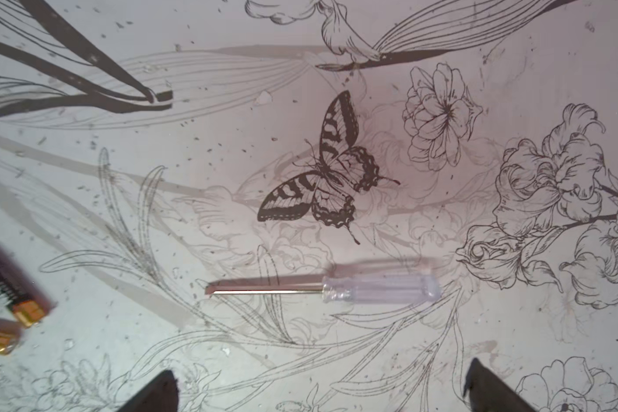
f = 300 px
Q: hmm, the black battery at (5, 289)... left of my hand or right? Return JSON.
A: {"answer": "left"}
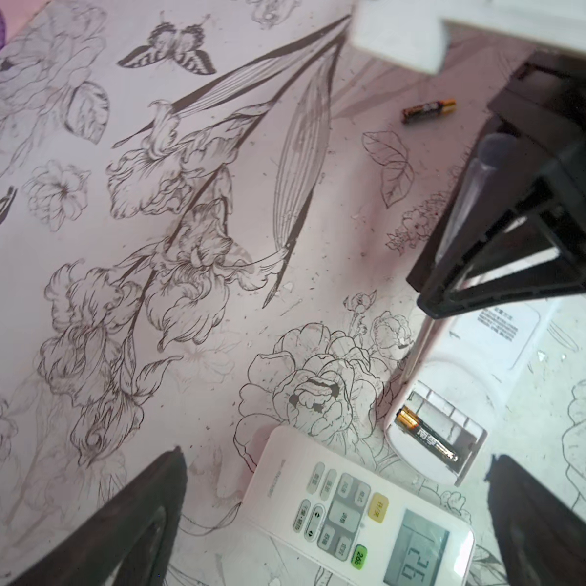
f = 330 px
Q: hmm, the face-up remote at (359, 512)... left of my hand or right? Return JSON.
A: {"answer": "right"}
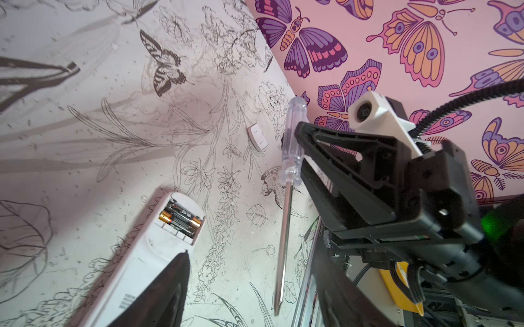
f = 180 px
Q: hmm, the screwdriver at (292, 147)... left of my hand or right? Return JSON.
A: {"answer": "right"}
